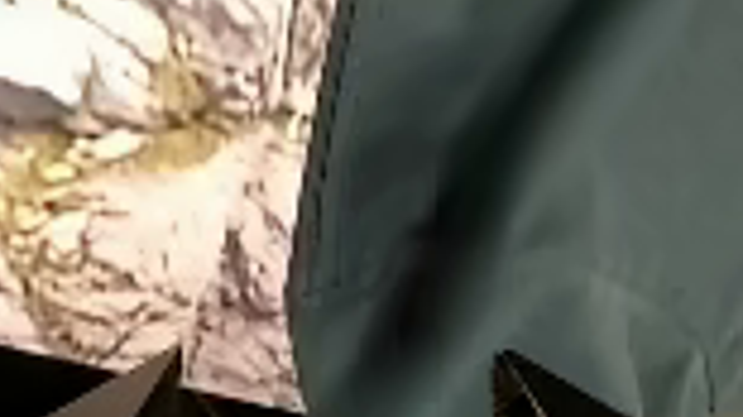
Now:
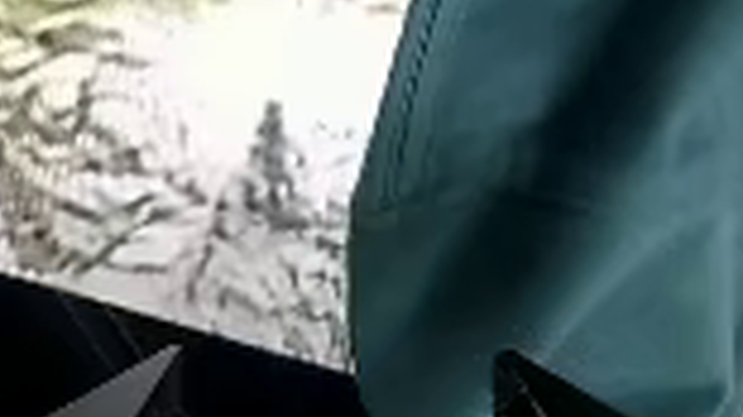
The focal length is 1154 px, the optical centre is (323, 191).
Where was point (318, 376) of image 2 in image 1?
out of view
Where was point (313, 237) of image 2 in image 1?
[271, 320]
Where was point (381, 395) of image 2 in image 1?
out of view
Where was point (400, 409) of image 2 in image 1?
out of view
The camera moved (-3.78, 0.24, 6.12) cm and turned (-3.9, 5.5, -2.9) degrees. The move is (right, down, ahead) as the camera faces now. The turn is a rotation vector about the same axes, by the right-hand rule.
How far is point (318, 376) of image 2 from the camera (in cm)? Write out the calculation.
In image 1: out of view, so can't triangulate
Estimated depth ≈ 23.0 cm
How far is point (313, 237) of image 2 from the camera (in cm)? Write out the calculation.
In image 1: (271, 320)
Lens distortion: small
With the camera's turn undone = (271, 320) rotated by (3.9, -5.5, 2.9) degrees = (155, 236)
Disparity in x = 155 - 313 = -158 px
Pixels from centre = 155 - 323 = -168 px
Depth = (focal length × move right - pixels from centre × move ahead) / disparity = (1154 × (-3.78) - (-168) × 6.12) / (-158) = (-4362.12 - (-1028.16)) / (-158) = -3333.96 / (-158) = 21.1 cm
